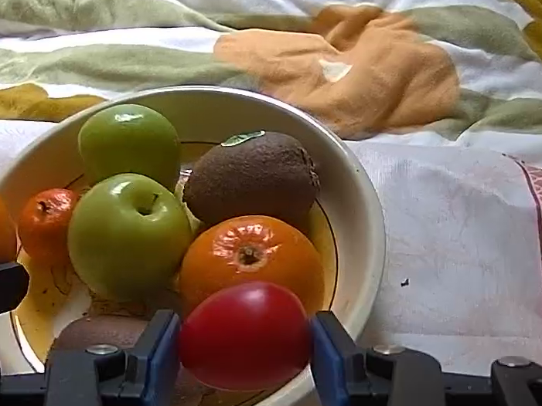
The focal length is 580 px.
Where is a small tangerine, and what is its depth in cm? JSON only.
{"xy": [47, 220], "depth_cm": 26.6}
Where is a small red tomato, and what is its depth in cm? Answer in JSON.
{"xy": [244, 336], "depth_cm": 12.9}
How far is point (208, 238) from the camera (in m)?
0.23
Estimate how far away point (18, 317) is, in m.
0.26
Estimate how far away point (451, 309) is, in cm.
25.2
